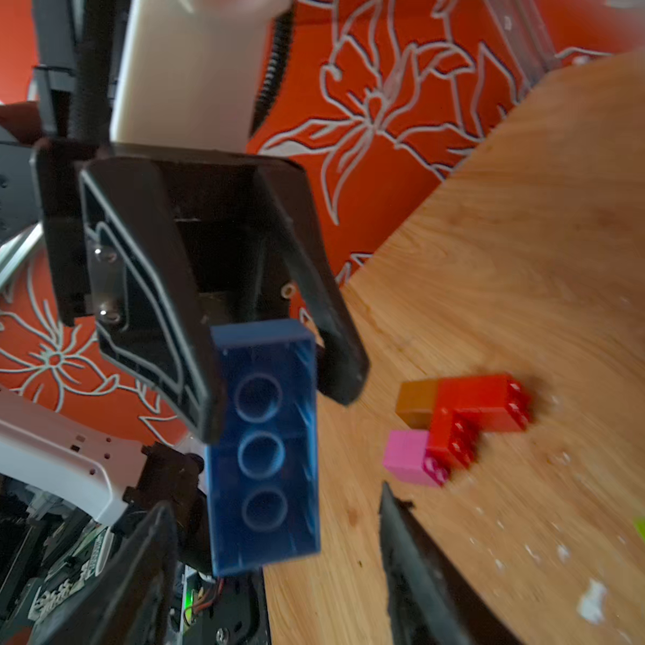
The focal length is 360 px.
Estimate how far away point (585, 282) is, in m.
0.315
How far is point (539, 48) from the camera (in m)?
0.582
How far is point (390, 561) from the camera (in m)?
0.089
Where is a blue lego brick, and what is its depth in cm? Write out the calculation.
Location: (262, 462)
Edges: (258, 322), (263, 565)
Span in the image = sqrt((263 - 258)^2 + (565 - 322)^2) = 243 px
Physical span ≈ 7.4 cm
Distance from the camera = focal length * physical span / span in the image = 360 * 7.4 / 243 = 11.0 cm
